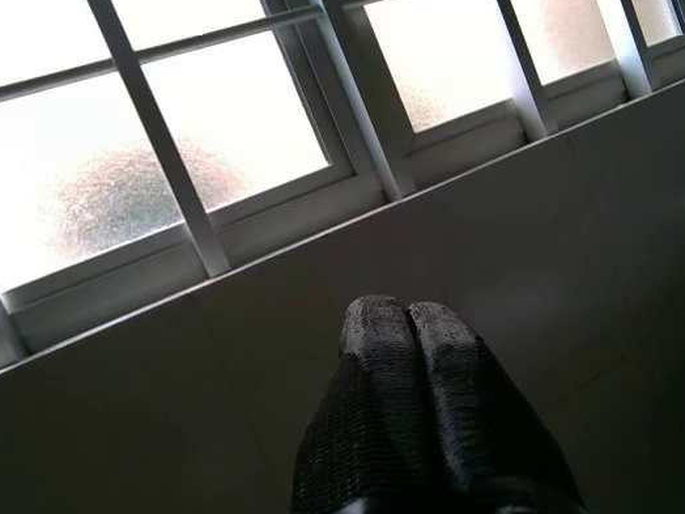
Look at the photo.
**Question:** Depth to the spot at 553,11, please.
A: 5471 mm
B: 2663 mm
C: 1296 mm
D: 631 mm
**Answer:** D: 631 mm

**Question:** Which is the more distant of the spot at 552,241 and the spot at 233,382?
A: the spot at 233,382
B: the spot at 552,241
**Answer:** B: the spot at 552,241

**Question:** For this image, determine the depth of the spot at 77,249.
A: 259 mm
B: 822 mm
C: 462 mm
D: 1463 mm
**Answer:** C: 462 mm

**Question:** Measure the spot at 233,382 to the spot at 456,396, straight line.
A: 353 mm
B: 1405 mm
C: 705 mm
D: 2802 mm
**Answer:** A: 353 mm

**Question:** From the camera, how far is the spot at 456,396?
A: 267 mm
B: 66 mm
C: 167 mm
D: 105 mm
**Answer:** B: 66 mm

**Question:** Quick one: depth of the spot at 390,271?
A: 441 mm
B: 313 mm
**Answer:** A: 441 mm

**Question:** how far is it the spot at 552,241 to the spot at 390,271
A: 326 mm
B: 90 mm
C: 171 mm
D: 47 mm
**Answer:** C: 171 mm

